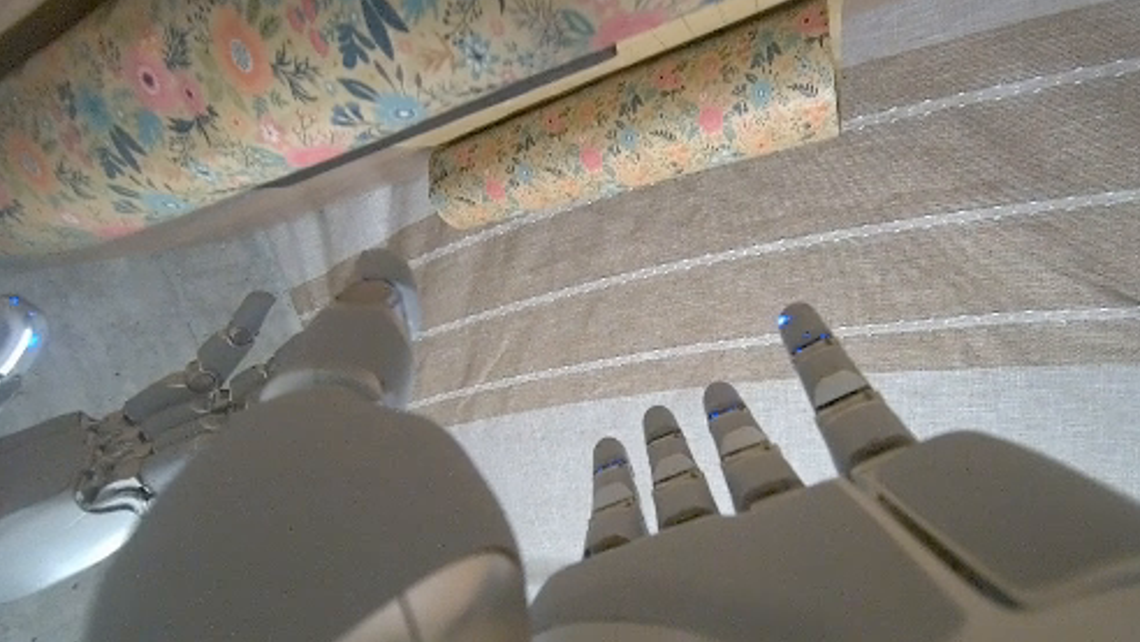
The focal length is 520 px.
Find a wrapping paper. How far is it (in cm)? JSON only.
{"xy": [728, 100], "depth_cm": 44.9}
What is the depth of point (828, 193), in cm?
60.2
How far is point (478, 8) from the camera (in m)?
0.142
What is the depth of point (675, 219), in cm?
67.9
